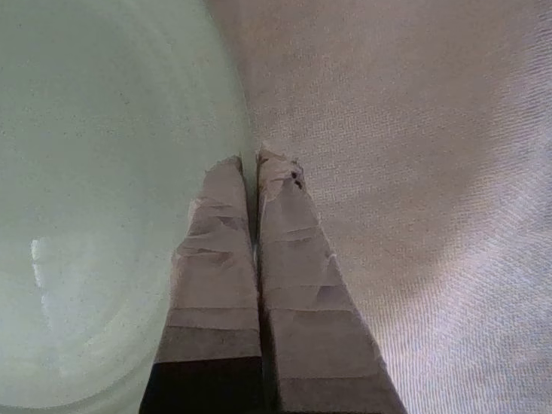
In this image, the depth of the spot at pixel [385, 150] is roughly 0.129 m.
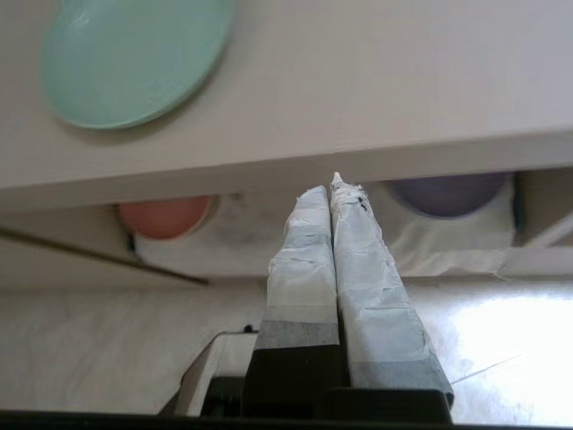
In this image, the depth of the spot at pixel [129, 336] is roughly 1.306 m.
